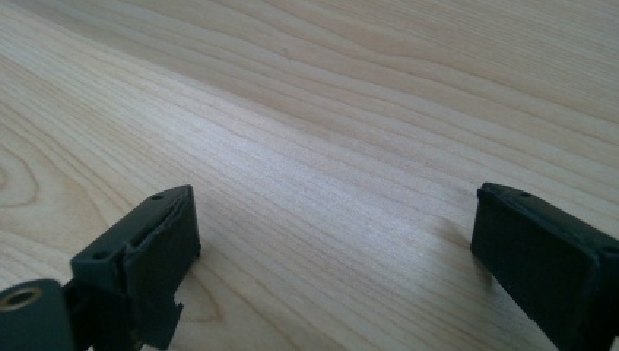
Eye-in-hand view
How much distance separates the camera from the spot at pixel 34,114, in cm? Answer in JSON. -> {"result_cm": 12.4}
Taking the spot at pixel 578,185 as the closer one, how much farther is the spot at pixel 154,51, in cm? Answer in JSON. -> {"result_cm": 2.9}
Roughly how far is the spot at pixel 498,195 from the spot at pixel 34,114 in the actual scene, in cm? Answer in JSON. -> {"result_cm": 16.5}
